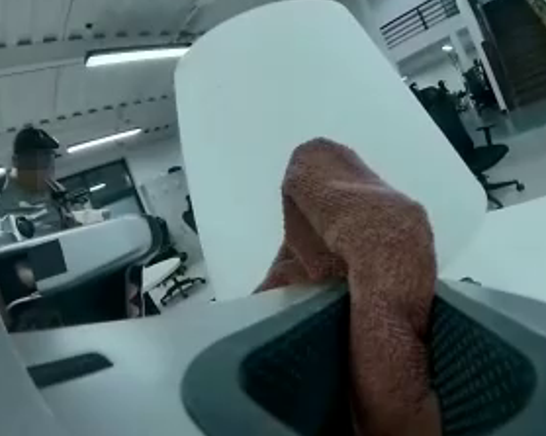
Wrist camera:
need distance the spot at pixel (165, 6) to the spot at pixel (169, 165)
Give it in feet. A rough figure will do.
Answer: 12
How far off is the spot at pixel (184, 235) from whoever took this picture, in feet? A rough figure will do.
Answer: 19
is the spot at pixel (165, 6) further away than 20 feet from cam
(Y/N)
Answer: N
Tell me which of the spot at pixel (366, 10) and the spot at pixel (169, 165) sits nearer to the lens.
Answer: spot at pixel (366, 10)
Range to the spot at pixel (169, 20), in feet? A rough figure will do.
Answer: 9
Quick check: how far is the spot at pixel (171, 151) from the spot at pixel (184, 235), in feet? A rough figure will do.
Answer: 5
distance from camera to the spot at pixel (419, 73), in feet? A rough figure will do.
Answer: 20
